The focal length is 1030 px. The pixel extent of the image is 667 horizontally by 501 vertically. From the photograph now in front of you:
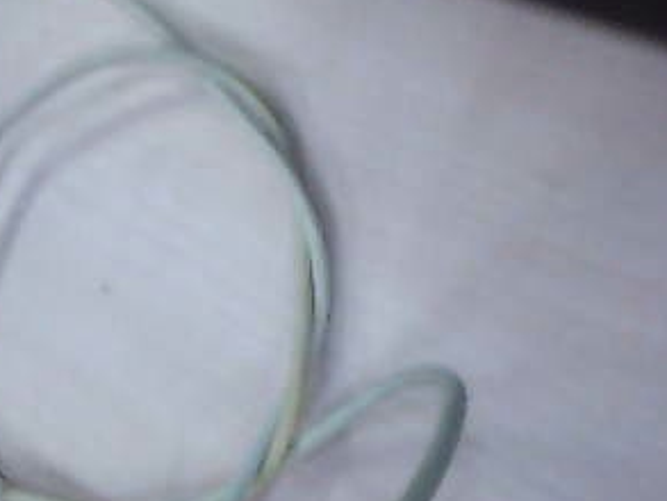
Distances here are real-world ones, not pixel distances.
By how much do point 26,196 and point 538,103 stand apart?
117mm

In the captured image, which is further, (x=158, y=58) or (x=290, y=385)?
(x=158, y=58)

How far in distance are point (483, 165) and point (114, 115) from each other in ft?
0.28

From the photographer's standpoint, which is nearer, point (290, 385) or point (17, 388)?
point (290, 385)

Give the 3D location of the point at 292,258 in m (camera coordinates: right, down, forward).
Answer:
(-0.008, 0.002, 0.204)

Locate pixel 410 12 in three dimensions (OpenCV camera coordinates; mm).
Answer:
(15, -45, 200)

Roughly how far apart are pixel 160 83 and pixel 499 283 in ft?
0.29

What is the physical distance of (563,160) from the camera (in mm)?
184

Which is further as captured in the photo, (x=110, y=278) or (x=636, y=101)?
(x=110, y=278)

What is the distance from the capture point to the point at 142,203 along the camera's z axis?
221 millimetres

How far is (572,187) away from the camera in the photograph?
0.18 meters

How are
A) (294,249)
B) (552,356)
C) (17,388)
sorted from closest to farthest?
(552,356)
(294,249)
(17,388)

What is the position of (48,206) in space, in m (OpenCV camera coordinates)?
(-0.064, -0.010, 0.232)

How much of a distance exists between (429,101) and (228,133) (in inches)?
1.71

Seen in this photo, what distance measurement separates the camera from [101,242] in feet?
0.74

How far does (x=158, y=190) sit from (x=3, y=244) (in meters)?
0.04

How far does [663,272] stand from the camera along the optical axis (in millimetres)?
174

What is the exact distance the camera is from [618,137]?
0.592 ft

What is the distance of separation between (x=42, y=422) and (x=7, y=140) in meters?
0.07

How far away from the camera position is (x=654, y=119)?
178mm

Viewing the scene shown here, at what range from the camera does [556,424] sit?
0.18m

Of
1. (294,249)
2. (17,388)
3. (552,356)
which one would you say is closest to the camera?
(552,356)

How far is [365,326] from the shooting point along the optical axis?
195 millimetres
